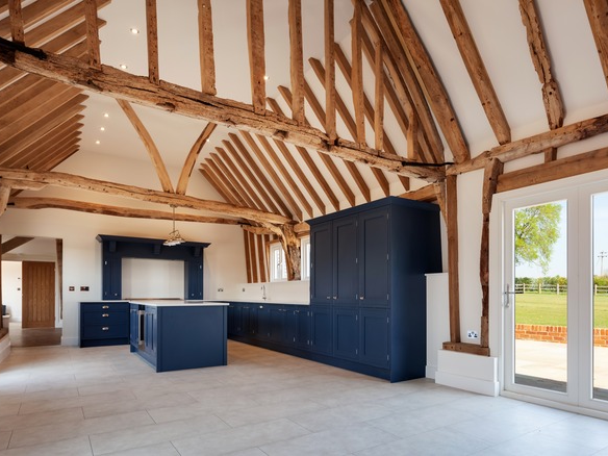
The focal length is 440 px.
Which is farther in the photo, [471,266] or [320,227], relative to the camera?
[320,227]

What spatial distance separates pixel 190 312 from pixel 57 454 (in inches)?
137

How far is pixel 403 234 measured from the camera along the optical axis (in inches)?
227

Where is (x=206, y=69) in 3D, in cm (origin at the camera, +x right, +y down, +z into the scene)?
(-92, -152, 431)

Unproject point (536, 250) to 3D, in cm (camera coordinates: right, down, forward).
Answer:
(261, 25, 472)

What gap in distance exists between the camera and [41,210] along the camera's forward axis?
1030 cm

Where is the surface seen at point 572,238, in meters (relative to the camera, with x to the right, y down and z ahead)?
(2.74, 0.11, 4.27)

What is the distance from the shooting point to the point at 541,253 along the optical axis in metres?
4.66

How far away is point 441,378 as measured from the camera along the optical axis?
539 cm

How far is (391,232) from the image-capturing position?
568 cm

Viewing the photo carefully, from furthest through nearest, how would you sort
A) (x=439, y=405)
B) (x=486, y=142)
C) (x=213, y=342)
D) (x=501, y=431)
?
(x=213, y=342), (x=486, y=142), (x=439, y=405), (x=501, y=431)

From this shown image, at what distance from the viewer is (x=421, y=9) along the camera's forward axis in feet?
15.7

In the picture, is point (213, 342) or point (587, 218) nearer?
point (587, 218)

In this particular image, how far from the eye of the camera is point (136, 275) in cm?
1148

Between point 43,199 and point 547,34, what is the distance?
992 cm

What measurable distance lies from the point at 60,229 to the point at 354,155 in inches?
318

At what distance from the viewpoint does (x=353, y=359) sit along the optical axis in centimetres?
625

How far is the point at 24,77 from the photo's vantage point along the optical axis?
5.52 meters

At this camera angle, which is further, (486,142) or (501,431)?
(486,142)

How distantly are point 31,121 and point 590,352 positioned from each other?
25.1ft

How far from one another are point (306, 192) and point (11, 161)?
5.32 m

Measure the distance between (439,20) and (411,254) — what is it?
2871mm

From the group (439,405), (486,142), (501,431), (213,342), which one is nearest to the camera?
(501,431)
